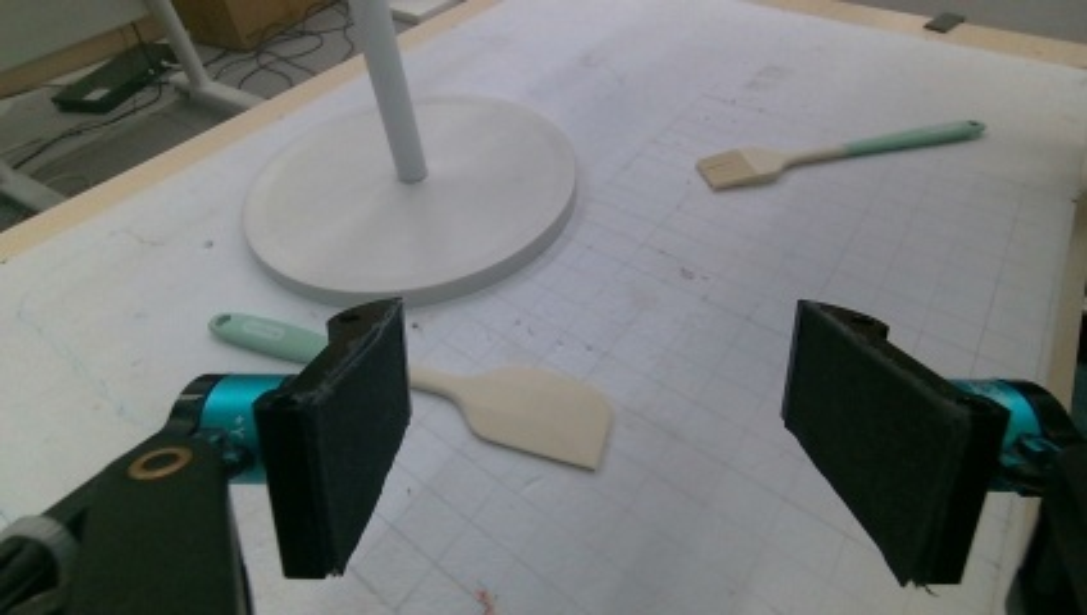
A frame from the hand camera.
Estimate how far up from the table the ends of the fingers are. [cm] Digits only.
12.5
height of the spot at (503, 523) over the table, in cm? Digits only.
0.0
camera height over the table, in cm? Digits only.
21.4
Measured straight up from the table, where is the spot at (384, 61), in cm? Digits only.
8.7
